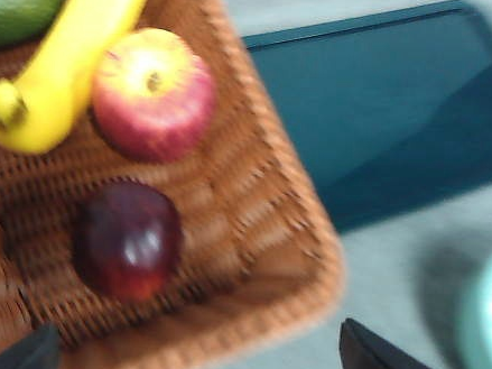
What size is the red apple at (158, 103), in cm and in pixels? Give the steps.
Real span: about 6.9 cm
Endpoints: (107, 52), (197, 143)
Apparent span = sqrt((197 - 107)^2 + (143 - 52)^2) = 128 px
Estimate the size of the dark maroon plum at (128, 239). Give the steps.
Real span: about 5.7 cm
Endpoints: (112, 296), (145, 185)
Apparent span = sqrt((145 - 112)^2 + (296 - 185)^2) = 116 px
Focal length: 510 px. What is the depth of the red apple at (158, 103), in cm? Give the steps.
Distance = focal length * real span / apparent span = 510 * 6.9 / 128 = 27.5 cm
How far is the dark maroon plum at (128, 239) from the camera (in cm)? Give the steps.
Distance = focal length * real span / apparent span = 510 * 5.7 / 116 = 25.1 cm
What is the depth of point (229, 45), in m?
0.307
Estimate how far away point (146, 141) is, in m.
0.274
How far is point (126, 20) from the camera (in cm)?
30.3
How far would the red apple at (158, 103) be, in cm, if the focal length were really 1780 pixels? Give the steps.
Distance = focal length * real span / apparent span = 1780 * 6.9 / 128 = 96.0 cm
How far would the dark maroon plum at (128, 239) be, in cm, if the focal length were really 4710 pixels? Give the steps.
Distance = focal length * real span / apparent span = 4710 * 5.7 / 116 = 231.4 cm
